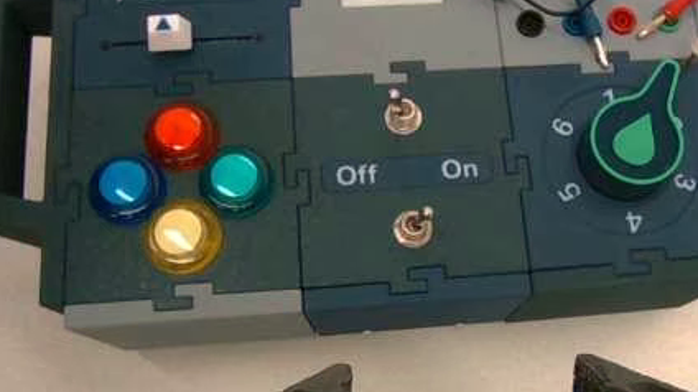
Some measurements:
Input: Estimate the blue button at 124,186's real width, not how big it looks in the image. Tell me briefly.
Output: A gripper closing on the blue button at 124,186 needs an opening of about 3.0 cm.
